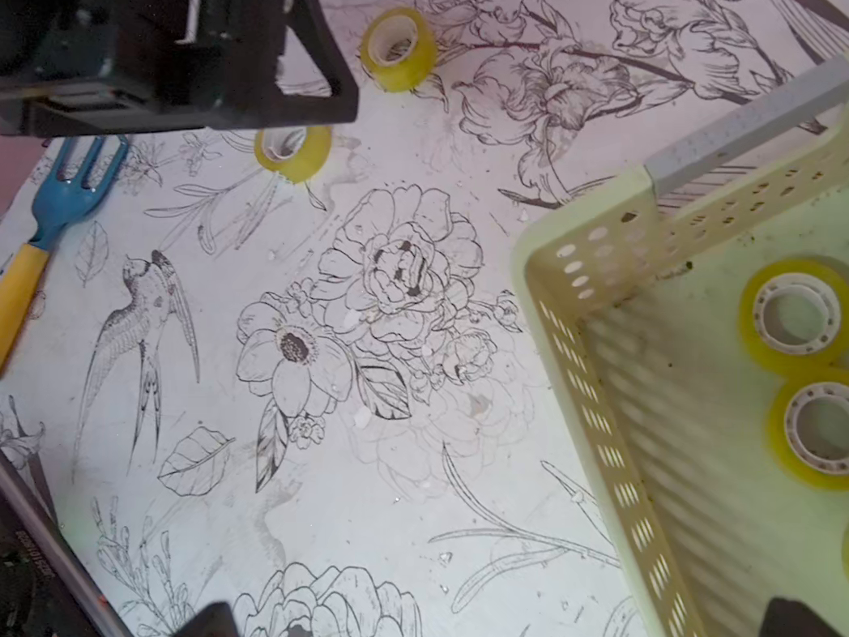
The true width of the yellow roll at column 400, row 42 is 1.9 in.
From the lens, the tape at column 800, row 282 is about 10.0 in away.
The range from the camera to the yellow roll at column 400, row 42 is 14.6 in.
